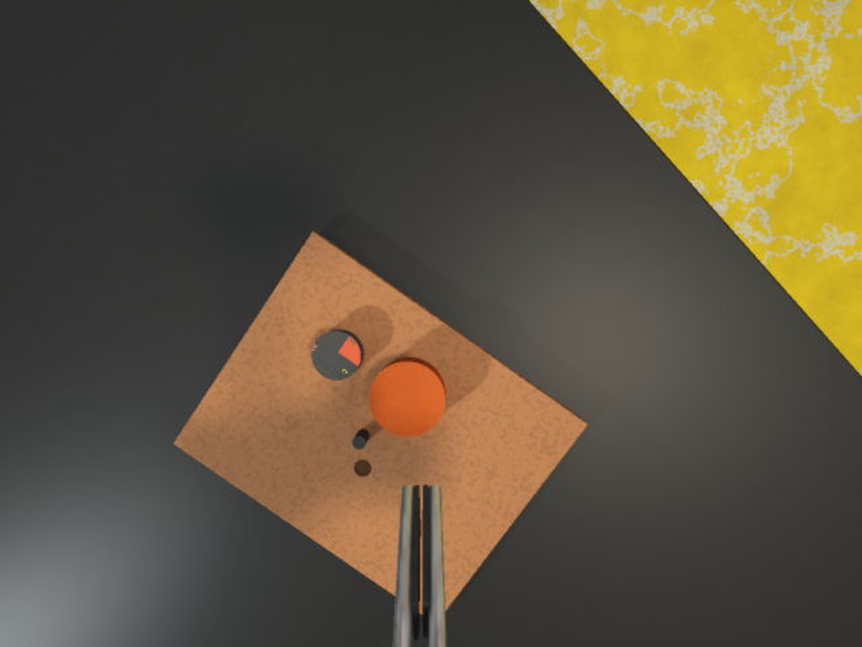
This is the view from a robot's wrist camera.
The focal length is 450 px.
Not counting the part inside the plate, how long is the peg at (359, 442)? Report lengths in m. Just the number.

0.012

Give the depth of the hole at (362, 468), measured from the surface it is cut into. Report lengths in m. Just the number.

0.004

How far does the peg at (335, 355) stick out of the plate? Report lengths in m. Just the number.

0.010

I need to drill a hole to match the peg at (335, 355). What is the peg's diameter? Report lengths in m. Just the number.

0.026

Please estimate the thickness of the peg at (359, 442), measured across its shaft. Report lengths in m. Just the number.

0.007

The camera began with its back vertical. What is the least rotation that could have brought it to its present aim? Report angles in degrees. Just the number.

84

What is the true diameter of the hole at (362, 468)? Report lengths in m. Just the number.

0.010

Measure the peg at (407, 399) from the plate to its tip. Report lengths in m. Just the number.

0.014

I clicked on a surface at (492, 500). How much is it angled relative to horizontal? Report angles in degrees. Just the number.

0

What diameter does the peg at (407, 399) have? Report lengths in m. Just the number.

0.039

